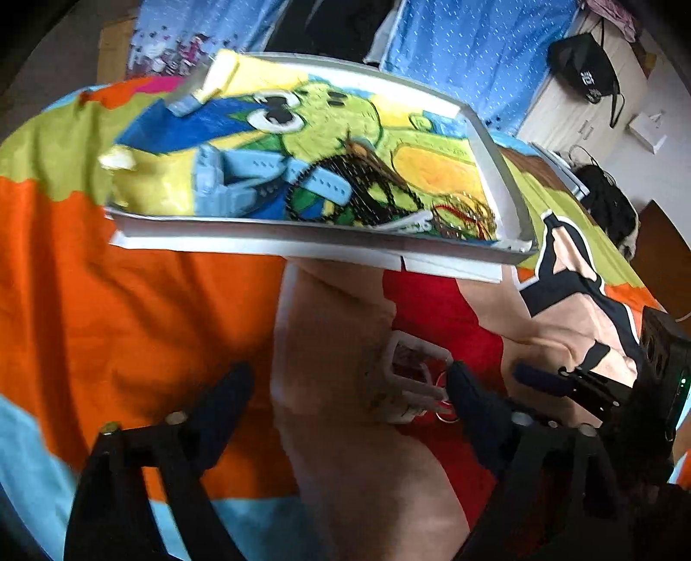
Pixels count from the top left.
Find the depth of the spot at (282, 341). I need it in cm. Just the number.
15.7
Which is closest to the camera between the spot at (467, 193) and the bright blanket located at (129, 302)?
bright blanket located at (129, 302)
Is the spot at (369, 450) set back farther from the camera than the shallow white tray located at (328, 235)? Reply YES or NO.
NO.
Hey, which is nearer the camera, the spot at (172, 148) or the spot at (424, 137)?
spot at (172, 148)
What distance separates the bright blanket located at (129, 302) from the spot at (467, 193) (cm)? Just the number.
29.8
what is distance of the spot at (406, 103) to the camera
I need it in cm. Just the number.
27.5
I'd like to know the distance between the spot at (369, 450) and the shallow white tray located at (328, 235). I need it in cm. Just the number.
13.1
